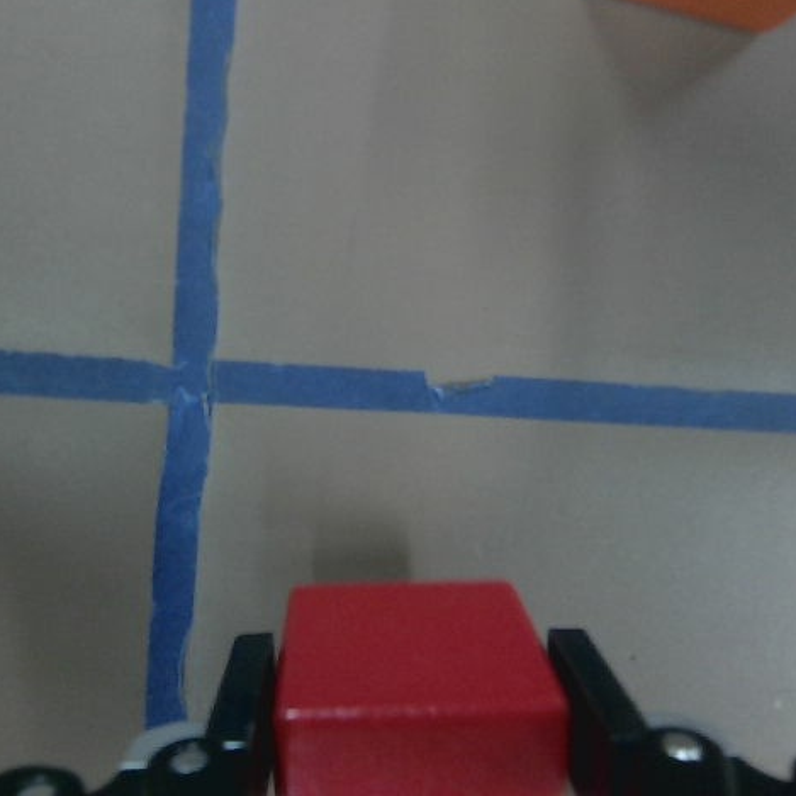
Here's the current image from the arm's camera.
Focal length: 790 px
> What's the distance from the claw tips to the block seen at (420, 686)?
Around 2.9 cm.
